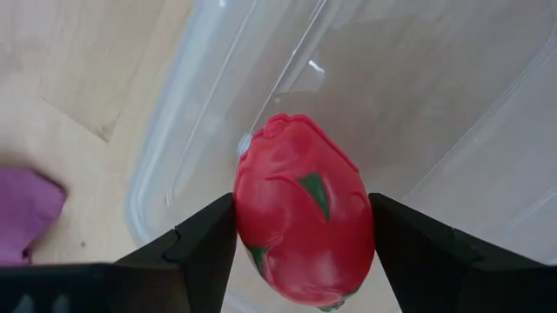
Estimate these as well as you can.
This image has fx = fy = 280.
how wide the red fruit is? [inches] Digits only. 2.2
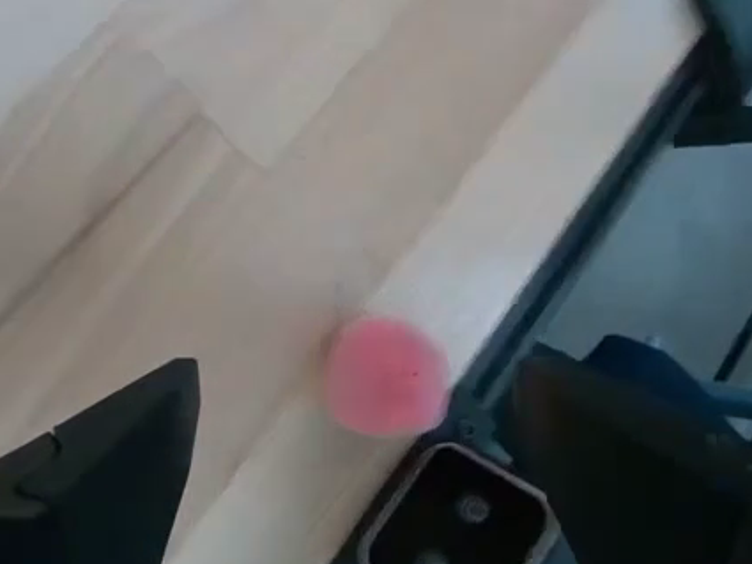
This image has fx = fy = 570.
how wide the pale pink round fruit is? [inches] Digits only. 1.2
